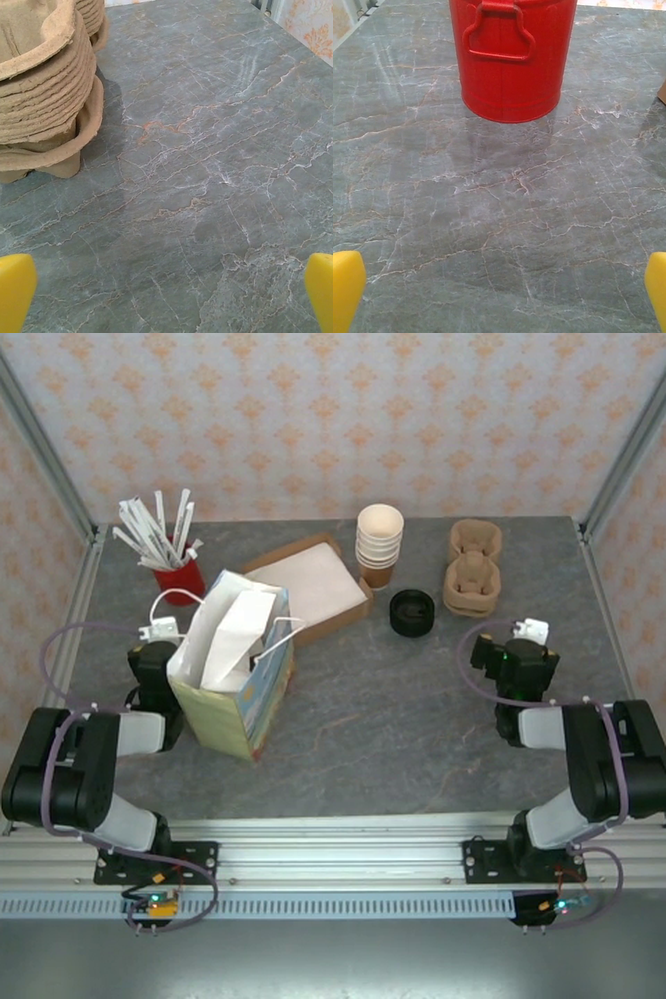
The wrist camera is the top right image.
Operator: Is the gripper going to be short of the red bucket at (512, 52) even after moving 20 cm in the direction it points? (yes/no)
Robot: no
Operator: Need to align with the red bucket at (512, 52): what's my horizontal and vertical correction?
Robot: right by 0.4 cm, up by 5.5 cm
